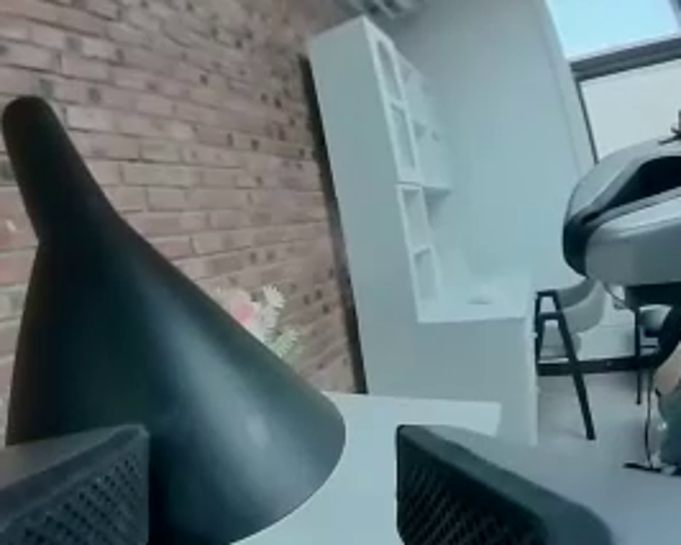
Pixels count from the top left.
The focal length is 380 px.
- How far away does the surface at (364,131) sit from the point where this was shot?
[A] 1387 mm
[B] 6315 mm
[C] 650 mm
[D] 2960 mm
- A
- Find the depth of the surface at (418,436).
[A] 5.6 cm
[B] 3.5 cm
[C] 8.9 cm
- C
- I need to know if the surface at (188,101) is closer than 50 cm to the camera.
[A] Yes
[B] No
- B
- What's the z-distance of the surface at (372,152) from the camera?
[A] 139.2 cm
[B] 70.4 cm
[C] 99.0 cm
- A
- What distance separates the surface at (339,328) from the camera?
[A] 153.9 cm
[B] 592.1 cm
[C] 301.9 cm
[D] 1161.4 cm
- A
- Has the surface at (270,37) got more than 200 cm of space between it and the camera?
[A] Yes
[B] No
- B
